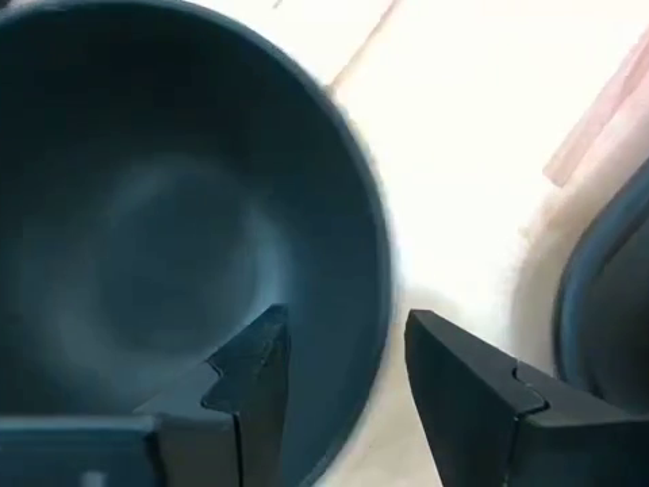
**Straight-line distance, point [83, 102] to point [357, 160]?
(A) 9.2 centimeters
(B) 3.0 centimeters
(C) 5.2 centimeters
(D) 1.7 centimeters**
A

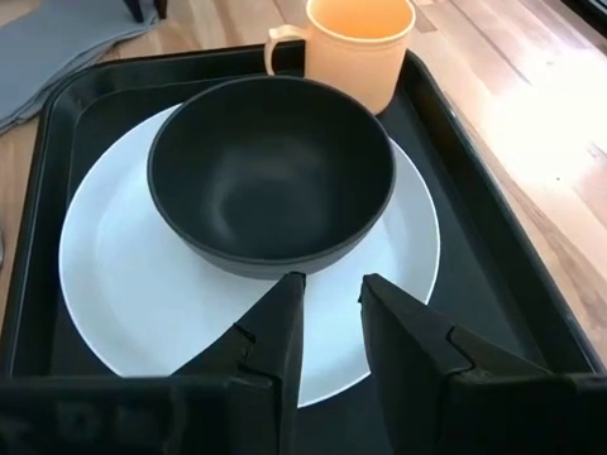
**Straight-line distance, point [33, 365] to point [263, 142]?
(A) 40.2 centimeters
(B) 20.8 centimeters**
B

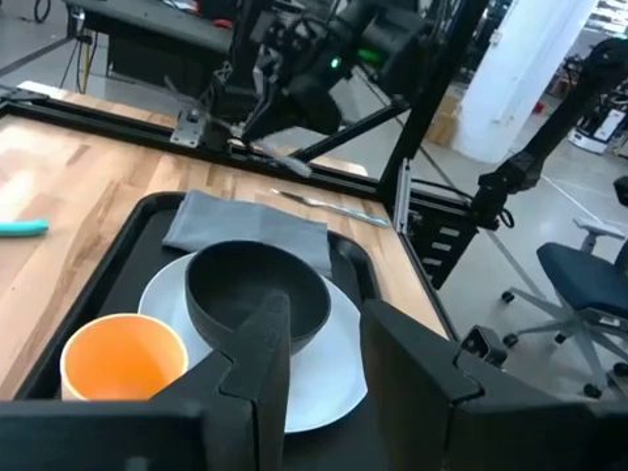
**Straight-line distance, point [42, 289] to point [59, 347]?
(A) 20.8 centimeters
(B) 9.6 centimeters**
B

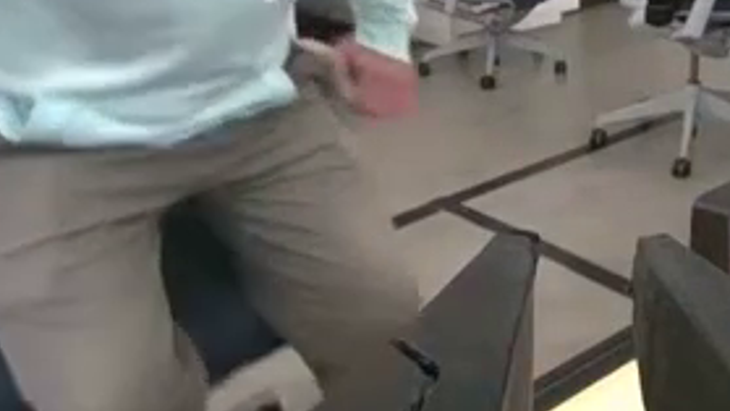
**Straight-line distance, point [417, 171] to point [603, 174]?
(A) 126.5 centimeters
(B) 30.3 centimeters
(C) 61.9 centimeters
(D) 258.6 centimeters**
C

